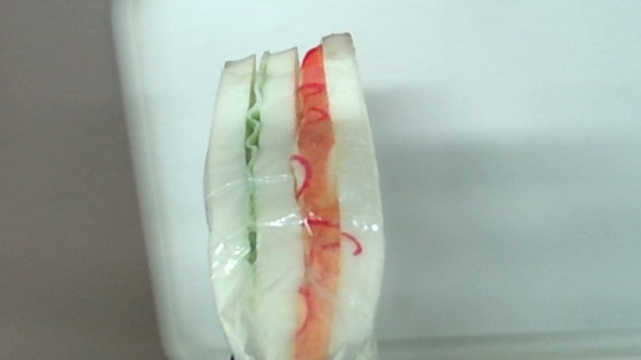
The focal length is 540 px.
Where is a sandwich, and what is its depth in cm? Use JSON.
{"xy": [296, 252], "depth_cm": 13.9}
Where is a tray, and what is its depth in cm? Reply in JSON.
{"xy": [557, 141], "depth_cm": 32.6}
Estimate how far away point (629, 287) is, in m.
0.347
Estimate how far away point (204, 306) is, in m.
0.357
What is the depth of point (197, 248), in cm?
34.8
